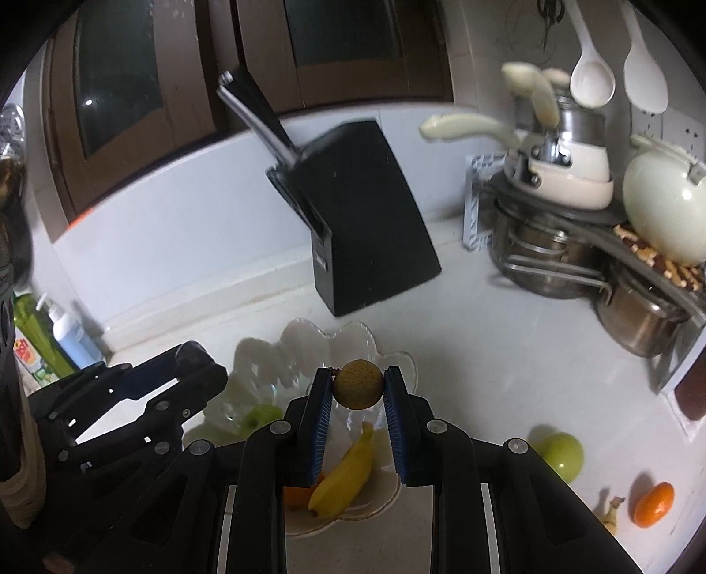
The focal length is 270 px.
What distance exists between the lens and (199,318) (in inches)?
15.65

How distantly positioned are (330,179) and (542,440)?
0.32 m

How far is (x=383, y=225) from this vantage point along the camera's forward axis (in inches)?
11.84

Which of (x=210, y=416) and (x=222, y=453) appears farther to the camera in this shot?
(x=210, y=416)

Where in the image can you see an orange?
[654, 510]

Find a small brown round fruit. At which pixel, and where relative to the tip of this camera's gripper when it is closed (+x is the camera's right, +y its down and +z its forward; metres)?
(357, 383), offset (-0.001, -0.004, -0.023)

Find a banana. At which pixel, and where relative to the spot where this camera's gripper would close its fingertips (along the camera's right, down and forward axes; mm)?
[344,475], offset (-9, 78, 27)

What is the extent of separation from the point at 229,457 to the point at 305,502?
0.13m

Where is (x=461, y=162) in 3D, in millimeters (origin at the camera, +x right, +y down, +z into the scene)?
(179, -241, 394)

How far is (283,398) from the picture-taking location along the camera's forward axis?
246mm

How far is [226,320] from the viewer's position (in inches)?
15.41

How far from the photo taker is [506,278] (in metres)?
0.37

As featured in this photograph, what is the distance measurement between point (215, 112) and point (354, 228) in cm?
26.5

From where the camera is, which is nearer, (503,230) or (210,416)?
(210,416)

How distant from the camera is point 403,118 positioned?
1.086 feet

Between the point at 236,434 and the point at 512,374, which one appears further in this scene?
the point at 512,374

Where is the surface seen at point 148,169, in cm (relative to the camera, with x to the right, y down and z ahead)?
(-31.2, -20.0, 28.0)

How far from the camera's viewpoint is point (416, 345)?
0.30 meters

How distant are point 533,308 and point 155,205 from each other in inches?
21.40

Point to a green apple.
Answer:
(558, 455)

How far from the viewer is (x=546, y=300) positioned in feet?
1.04

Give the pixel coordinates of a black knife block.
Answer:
(362, 217)
